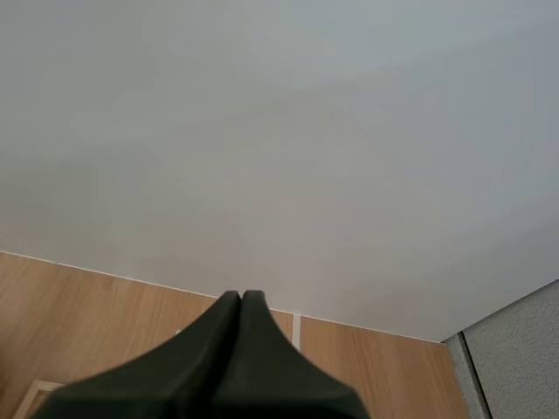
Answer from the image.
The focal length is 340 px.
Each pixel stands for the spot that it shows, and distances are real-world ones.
distance from the point at (541, 58) to the point at (14, 86) is roughly 38.3 centimetres
Measured point to point, the point at (179, 267) and the point at (42, 334) are 17.4 centimetres apart.
Of the two, the point at (169, 56) and the point at (179, 267), the farther is the point at (179, 267).
From the point at (302, 196) to the point at (61, 334) it is 34.0 centimetres.
The point at (61, 334) sits 40.7 centimetres from the camera.
Relative to the camera, the point at (541, 58) sits at a depth of 22.0 centimetres.
The estimated depth of the point at (42, 334) from the camera is 40.1 centimetres.
The camera sees the point at (302, 196) at a depth of 33.6 centimetres.
